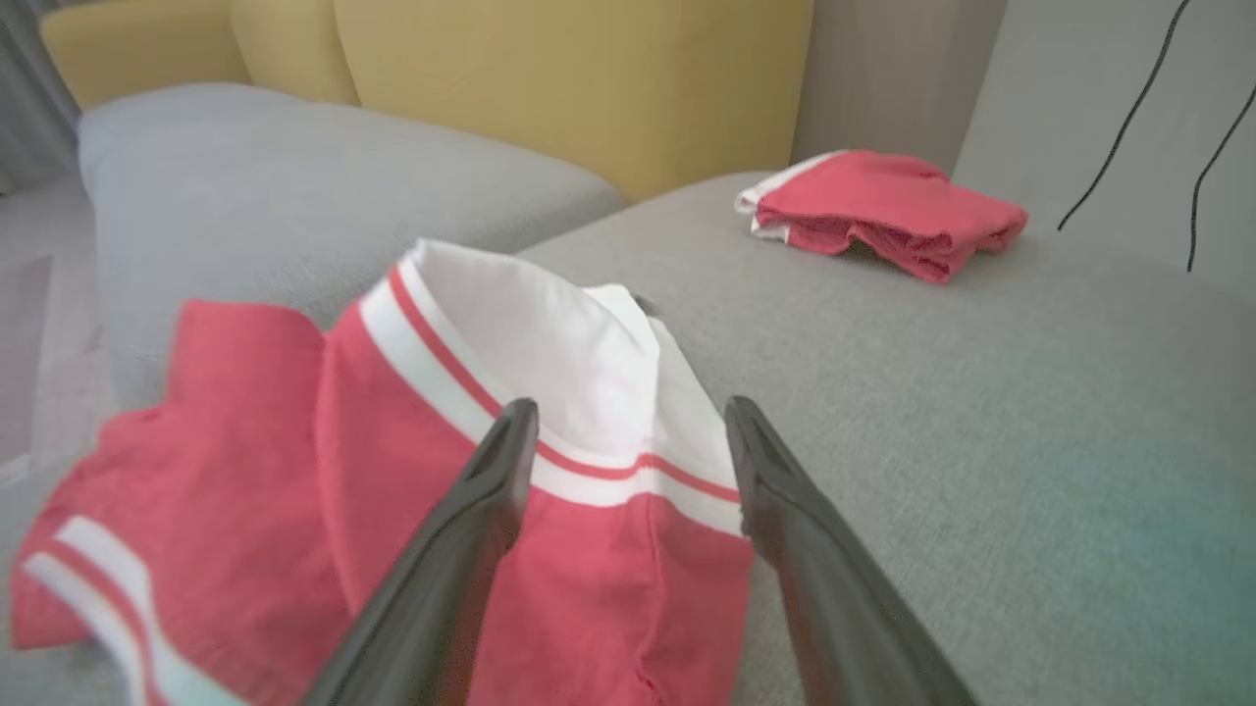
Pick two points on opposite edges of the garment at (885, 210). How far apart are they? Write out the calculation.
Real span ≈ 17.4 cm
Endpoints: (764, 179), (1010, 242)
Span in pixels = √((1010 − 764)² + (242 − 179)²) = 254 px
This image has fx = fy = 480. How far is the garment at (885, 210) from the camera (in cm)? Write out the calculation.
Depth = focal length × real span ÷ span in pixels = 480 × 17.4 ÷ 254 = 32.9 cm
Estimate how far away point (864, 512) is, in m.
0.168
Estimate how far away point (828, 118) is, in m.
0.738
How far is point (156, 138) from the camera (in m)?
0.877
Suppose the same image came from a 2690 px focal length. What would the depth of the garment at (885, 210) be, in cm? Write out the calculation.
Depth = focal length × real span ÷ span in pixels = 2690 × 17.4 ÷ 254 = 184.3 cm
